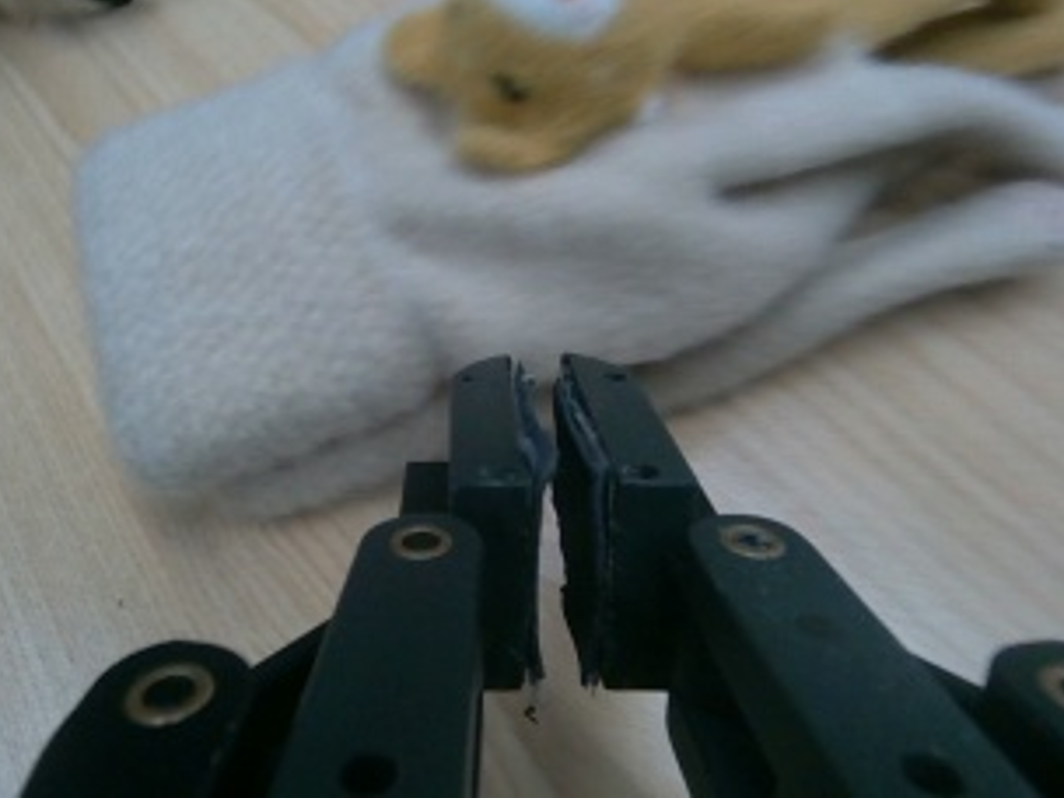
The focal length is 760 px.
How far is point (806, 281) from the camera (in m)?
0.14
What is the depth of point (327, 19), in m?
0.21
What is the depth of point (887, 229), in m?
0.15
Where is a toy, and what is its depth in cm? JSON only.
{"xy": [551, 40], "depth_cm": 14.0}
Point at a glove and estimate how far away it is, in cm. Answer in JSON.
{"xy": [316, 264], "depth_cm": 13.8}
